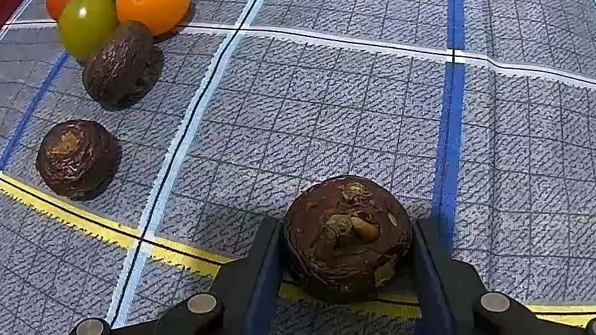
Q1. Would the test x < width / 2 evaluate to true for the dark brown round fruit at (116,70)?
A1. yes

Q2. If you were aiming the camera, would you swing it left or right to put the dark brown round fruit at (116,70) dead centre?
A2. left

